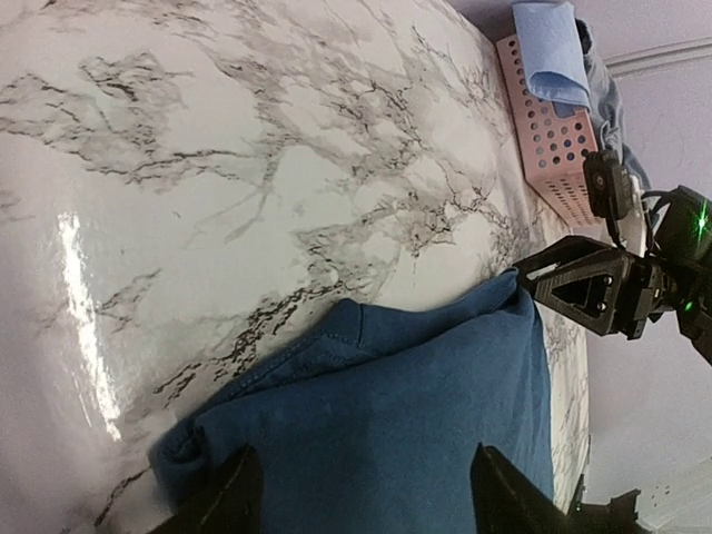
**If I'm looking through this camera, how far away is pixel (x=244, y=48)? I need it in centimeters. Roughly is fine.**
about 11 centimeters

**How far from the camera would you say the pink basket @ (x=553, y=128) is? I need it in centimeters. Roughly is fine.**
about 33 centimeters

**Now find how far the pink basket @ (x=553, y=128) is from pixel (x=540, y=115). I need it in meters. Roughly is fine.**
about 0.02 meters

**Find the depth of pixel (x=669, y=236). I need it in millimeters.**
about 258 millimeters

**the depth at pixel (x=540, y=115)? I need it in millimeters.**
about 342 millimeters

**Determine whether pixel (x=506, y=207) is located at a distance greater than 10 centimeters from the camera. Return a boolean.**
true

